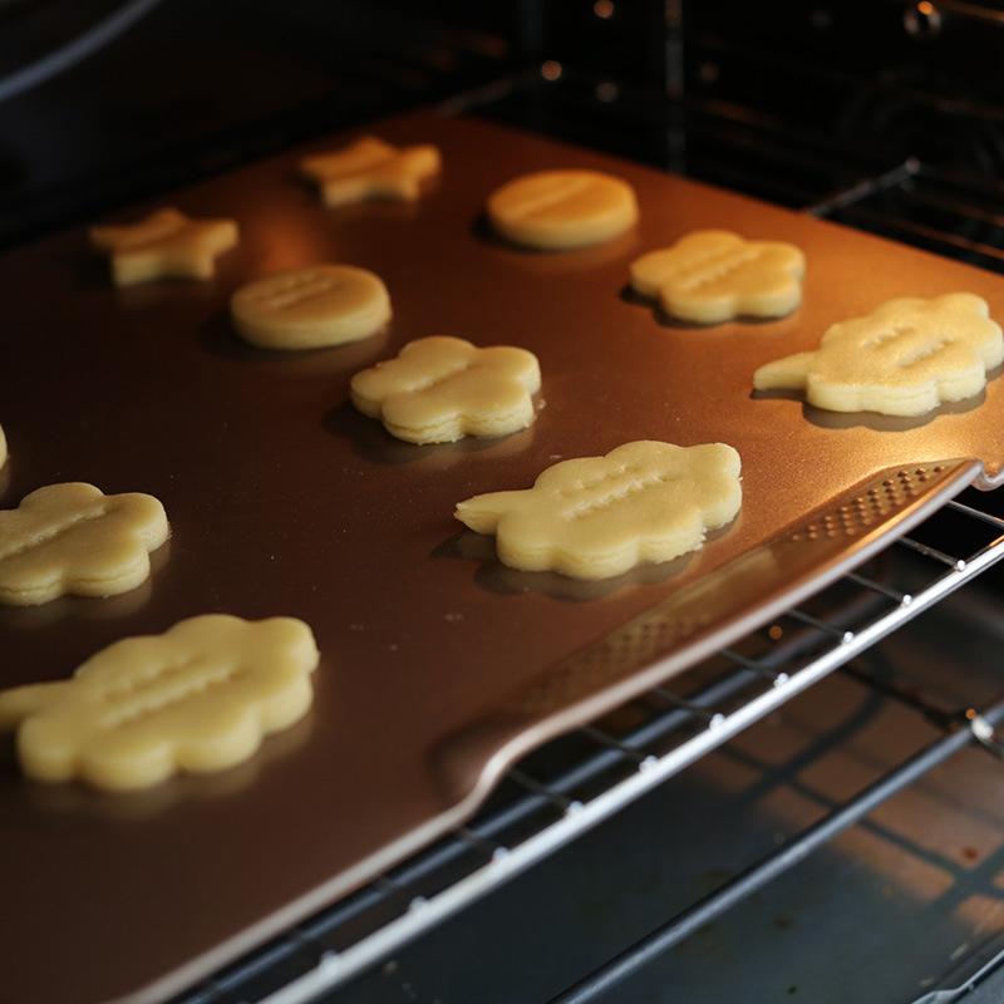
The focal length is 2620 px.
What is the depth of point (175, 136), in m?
0.916
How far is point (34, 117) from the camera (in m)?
0.866
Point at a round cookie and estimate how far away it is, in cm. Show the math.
Position in the image: (311, 308)
Opposite edges: (232, 315), (389, 299)
Apparent size = √((389 - 232)² + (315 - 299)²) = 158 px
Real size ≈ 4.9 cm
Distance = focal length · real size / apparent size = 2620 · 4.9 / 158 = 81.3 cm
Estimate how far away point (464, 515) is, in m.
0.702
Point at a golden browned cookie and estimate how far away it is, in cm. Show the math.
Position in the image: (613, 508)
Opposite edges: (472, 528), (738, 483)
Apparent size = √((738 - 472)² + (528 - 483)²) = 270 px
Real size ≈ 7.1 cm
Distance = focal length · real size / apparent size = 2620 · 7.1 / 270 = 68.9 cm
